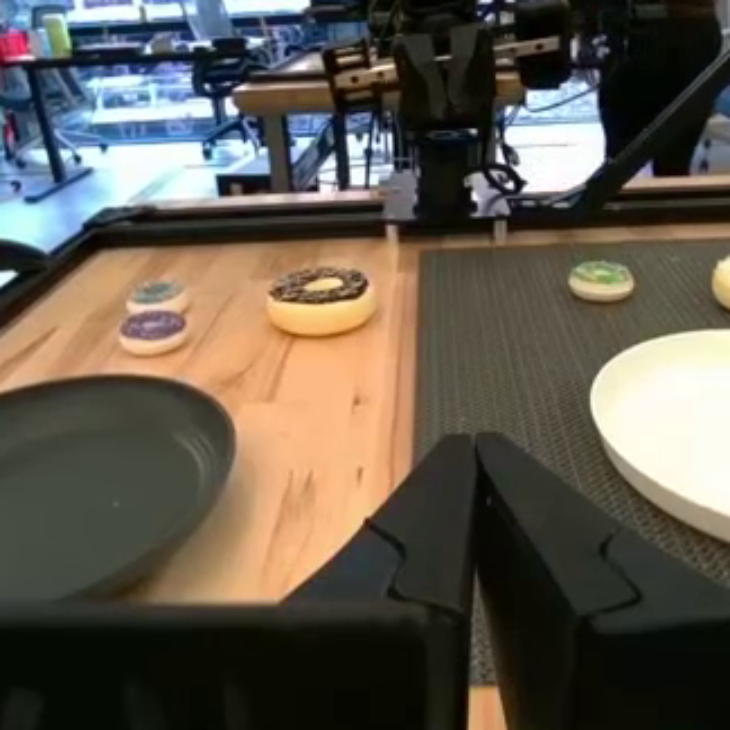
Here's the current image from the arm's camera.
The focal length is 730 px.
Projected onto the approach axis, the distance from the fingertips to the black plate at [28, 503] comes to 0.22 metres.
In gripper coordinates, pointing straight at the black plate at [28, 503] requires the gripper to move down.
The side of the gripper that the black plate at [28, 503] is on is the left.
